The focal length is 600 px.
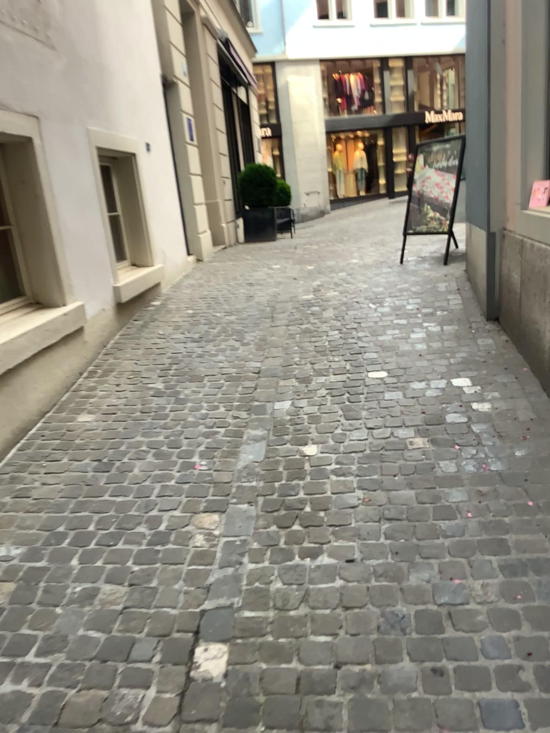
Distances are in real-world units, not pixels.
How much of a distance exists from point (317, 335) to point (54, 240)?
1864 millimetres

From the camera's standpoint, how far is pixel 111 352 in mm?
4309

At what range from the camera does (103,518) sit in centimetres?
244

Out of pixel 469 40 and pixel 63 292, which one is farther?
pixel 469 40

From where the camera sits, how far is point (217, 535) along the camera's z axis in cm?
229

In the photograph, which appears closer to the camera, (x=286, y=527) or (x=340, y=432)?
(x=286, y=527)

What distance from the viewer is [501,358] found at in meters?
3.51

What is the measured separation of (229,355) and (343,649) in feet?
8.44

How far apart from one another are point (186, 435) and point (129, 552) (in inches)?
35.1

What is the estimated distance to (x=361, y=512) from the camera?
2316mm

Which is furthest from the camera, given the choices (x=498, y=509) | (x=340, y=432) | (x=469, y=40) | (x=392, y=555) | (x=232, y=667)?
(x=469, y=40)

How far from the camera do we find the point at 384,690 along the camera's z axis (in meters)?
1.59

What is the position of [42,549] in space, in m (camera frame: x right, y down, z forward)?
(-0.87, 0.72, 2.28)

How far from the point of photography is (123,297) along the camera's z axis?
4938 millimetres

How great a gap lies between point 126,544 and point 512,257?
271cm

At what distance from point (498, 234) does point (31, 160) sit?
299cm

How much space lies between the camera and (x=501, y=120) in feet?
11.8

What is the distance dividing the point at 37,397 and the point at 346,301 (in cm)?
259

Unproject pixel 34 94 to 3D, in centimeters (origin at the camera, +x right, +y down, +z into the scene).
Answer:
(-147, -162, 370)

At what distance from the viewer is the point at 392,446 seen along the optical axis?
2.74 m

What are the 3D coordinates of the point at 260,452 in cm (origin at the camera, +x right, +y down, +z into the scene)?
(-6, 44, 283)

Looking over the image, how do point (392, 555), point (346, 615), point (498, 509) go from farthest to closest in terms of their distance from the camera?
1. point (498, 509)
2. point (392, 555)
3. point (346, 615)

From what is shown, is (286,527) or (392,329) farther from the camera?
(392,329)
